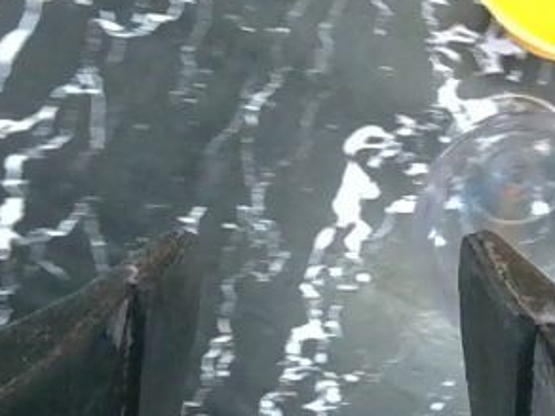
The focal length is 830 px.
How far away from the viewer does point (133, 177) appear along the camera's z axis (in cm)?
43.4

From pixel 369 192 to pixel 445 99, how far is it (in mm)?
59

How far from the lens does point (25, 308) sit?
46.1cm

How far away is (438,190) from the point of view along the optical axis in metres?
0.387

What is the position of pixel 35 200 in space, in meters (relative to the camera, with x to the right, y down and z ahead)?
(-0.126, -0.005, 0.450)

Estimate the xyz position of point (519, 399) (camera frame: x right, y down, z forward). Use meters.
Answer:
(0.028, 0.022, 0.093)

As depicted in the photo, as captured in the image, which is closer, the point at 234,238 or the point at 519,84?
the point at 519,84

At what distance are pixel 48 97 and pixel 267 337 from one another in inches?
6.61

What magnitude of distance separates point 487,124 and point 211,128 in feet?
0.449

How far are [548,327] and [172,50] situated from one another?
34.9 cm

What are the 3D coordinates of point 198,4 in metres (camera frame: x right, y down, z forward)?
(-0.039, -0.102, 0.412)

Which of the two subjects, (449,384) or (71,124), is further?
(71,124)

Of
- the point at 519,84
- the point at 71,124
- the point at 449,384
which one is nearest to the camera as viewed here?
the point at 519,84

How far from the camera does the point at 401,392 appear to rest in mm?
412

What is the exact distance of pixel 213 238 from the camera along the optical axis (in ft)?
1.401

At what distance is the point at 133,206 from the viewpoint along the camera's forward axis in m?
0.436

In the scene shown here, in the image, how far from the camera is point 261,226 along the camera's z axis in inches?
16.51

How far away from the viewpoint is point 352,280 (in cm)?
41.1

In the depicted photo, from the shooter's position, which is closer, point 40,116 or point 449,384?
point 449,384

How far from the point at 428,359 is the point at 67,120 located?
0.726ft

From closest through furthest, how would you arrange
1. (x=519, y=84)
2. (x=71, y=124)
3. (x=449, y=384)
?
(x=519, y=84)
(x=449, y=384)
(x=71, y=124)

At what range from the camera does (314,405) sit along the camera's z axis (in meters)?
0.426

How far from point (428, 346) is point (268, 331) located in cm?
8.1
